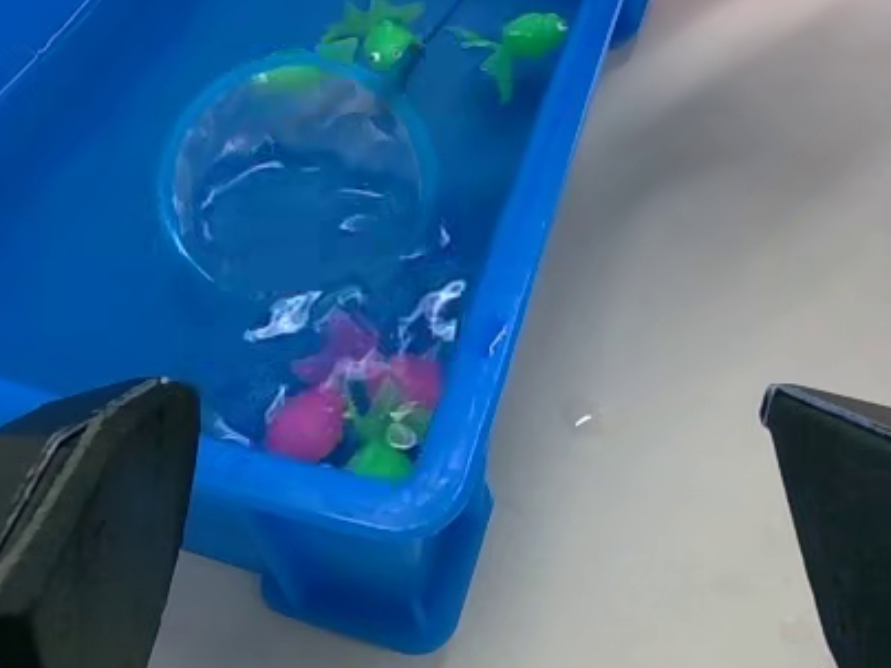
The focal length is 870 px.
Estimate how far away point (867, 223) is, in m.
0.291
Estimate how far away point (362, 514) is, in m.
0.149
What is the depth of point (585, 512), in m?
0.223
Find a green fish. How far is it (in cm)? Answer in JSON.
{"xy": [532, 36], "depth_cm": 29.0}
